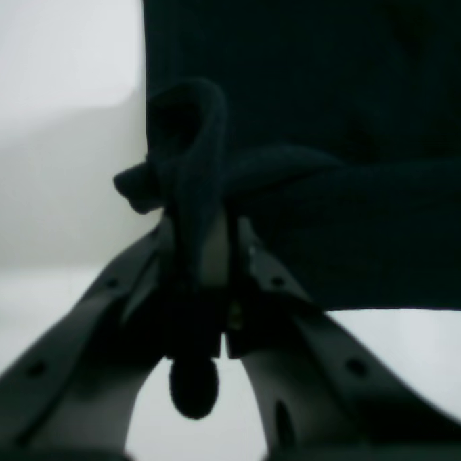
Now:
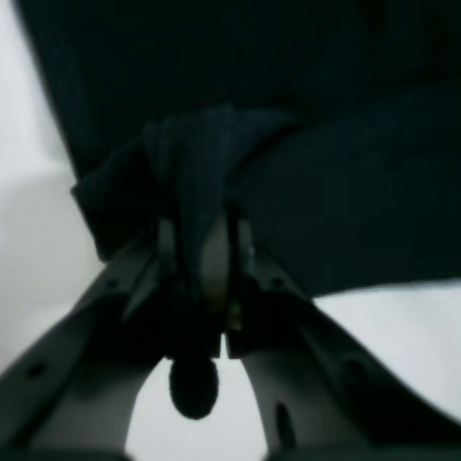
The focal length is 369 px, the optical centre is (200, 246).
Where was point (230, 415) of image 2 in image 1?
hidden
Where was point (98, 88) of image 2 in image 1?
[233, 78]
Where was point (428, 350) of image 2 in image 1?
[451, 350]
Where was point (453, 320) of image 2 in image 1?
out of view
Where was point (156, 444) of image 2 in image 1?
hidden
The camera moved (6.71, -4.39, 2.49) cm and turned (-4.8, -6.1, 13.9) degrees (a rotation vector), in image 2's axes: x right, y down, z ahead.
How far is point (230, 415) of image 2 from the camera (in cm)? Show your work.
In image 1: hidden, so can't triangulate
Depth ≈ 19.6 cm
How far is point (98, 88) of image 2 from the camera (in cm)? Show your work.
In image 1: (233, 78)
Lens distortion: small
Corrected for the turn = (233, 78) rotated by (4.8, 6.1, -13.9) degrees = (227, 29)
Shift in x = 227 - 98 = 129 px
Pixels from centre = 227 - 200 = 27 px
Depth = (focal length * move right - pixels from centre * move ahead) / shift = (369 * 6.71 - 27 * 2.49) / 129 = (2475.99 - 67.23) / 129 = 2408.76 / 129 = 18.7 cm
